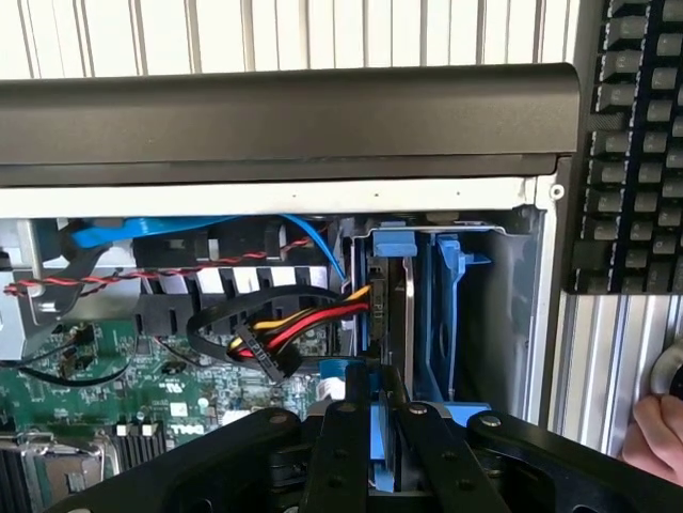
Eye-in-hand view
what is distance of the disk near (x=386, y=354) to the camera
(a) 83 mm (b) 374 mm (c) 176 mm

c

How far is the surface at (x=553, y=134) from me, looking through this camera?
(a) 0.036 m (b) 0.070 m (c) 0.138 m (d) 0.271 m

c

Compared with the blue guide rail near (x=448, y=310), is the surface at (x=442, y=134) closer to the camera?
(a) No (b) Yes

b

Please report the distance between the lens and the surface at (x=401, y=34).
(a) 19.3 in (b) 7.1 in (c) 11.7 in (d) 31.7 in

c

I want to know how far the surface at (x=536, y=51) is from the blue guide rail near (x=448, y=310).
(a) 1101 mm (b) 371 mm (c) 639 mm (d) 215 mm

d

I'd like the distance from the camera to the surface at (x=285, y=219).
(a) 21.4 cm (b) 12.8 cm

a

